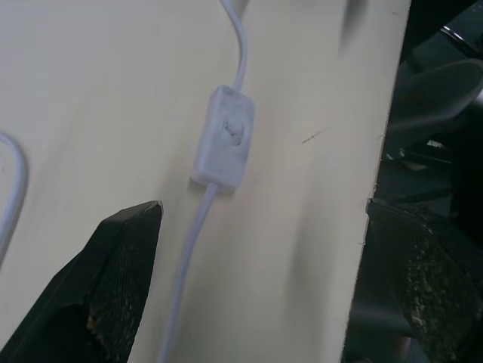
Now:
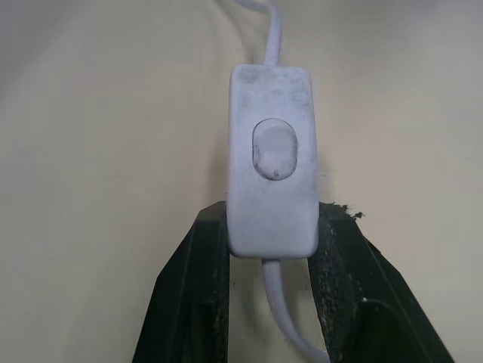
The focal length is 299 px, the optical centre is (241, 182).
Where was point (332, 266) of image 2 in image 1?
on the gripper
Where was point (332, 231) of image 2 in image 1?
on the gripper
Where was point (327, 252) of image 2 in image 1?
on the gripper
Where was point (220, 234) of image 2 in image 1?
on the gripper
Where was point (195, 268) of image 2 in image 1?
on the gripper
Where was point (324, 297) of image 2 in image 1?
on the gripper
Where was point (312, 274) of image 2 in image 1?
on the gripper
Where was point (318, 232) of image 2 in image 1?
on the gripper
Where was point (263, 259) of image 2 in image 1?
on the gripper
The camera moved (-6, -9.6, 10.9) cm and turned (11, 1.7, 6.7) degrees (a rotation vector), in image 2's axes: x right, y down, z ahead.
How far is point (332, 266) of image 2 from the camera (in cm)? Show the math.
Match in image 1: it moves with the camera, so can't triangulate
Estimated depth ≈ 6.9 cm
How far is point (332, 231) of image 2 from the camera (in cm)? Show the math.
Match in image 1: it moves with the camera, so can't triangulate
Estimated depth ≈ 7.1 cm
